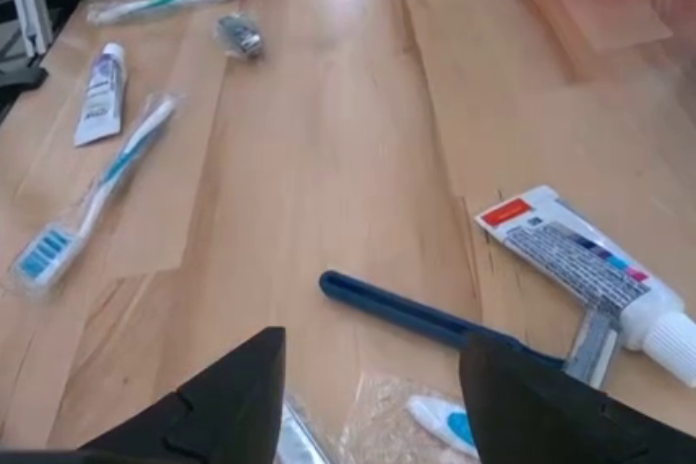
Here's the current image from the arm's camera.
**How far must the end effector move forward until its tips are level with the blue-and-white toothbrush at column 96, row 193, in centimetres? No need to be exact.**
21 centimetres

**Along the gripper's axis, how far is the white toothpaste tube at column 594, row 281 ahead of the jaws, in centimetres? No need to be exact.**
7 centimetres

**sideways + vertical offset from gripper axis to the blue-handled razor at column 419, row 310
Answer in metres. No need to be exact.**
right by 0.02 metres, down by 0.04 metres

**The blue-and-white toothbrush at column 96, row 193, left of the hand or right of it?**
left

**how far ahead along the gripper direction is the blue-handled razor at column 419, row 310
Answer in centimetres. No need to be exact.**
9 centimetres

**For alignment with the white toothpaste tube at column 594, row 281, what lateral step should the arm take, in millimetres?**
right by 81 millimetres

